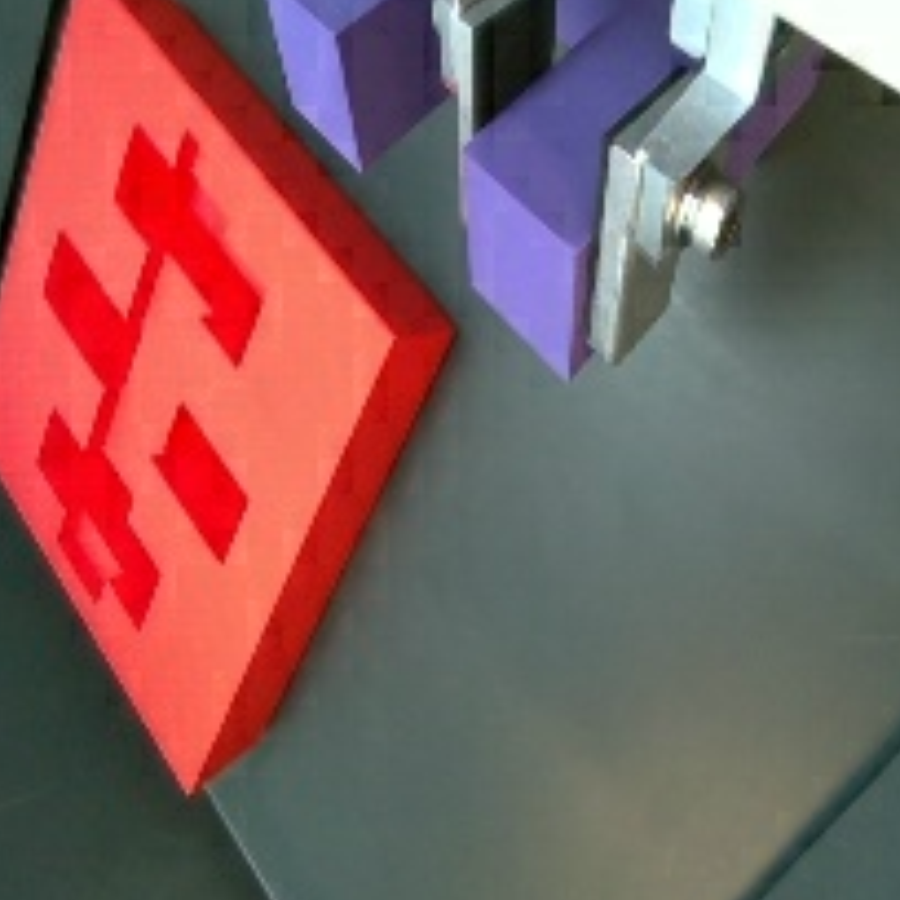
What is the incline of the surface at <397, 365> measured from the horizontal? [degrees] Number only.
88
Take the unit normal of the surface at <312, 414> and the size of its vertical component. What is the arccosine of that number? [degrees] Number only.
0
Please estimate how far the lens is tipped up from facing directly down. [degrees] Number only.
33
